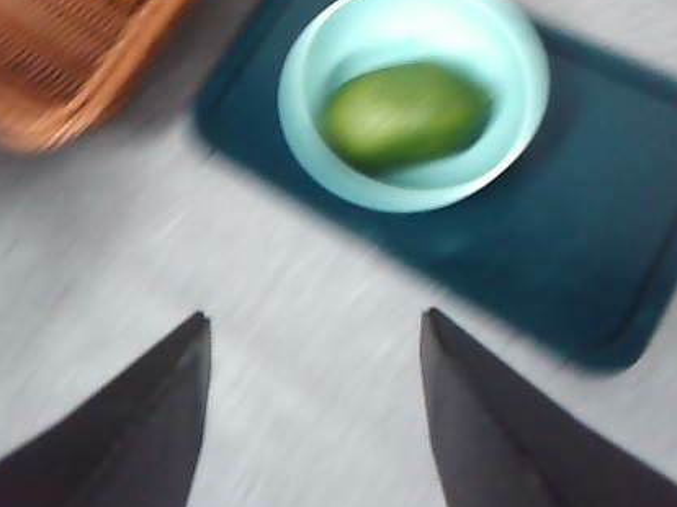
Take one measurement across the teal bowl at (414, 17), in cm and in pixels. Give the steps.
Actual size ≈ 11.8 cm
Opposite edges: (329, 6), (497, 175)
Size in the image = √((497 - 329)² + (175 - 6)²) = 238 px
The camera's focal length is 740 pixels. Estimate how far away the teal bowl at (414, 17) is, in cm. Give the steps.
Depth = focal length · actual size / size in the image = 740 · 11.8 / 238 = 36.7 cm
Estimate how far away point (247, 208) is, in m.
0.41
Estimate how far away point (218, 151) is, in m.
0.42
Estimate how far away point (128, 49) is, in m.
0.38
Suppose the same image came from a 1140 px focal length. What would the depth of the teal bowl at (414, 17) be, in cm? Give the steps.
Depth = focal length · actual size / size in the image = 1140 · 11.8 / 238 = 56.5 cm
